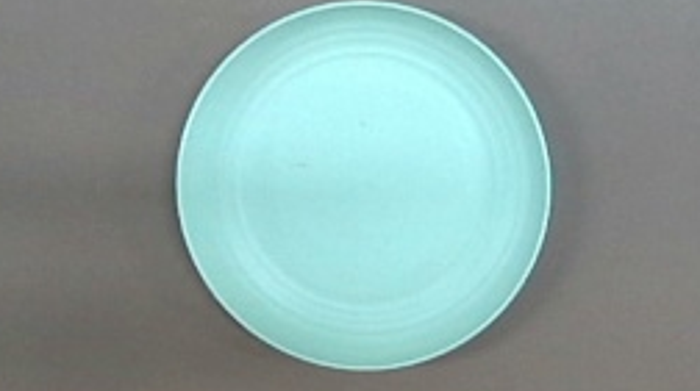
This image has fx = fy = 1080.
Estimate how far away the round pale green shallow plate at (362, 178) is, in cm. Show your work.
Actual size ~ 22.4 cm
Opposite edges: (179, 185), (551, 185)
Size in the image = 551 - 179 = 372 px
Distance from the camera = focal length * actual size / size in the image = 1080 * 22.4 / 372 = 65.0 cm
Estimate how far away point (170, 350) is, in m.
0.694
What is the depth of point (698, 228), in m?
0.663
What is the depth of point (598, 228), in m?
0.666
